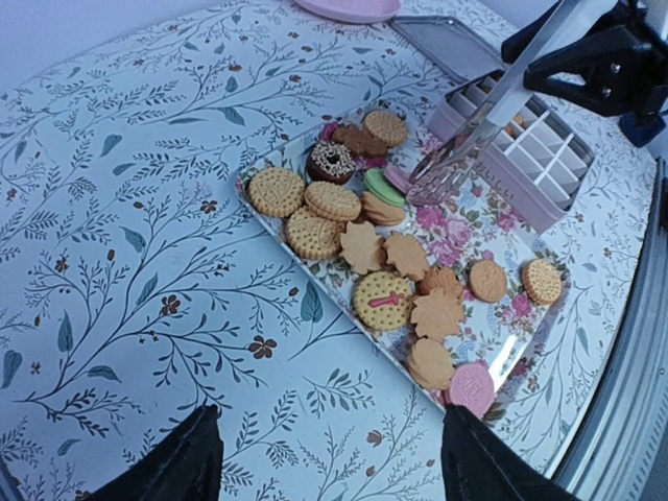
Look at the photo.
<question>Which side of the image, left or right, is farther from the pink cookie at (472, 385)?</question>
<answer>left</answer>
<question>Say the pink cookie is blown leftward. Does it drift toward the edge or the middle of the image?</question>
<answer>the middle</answer>
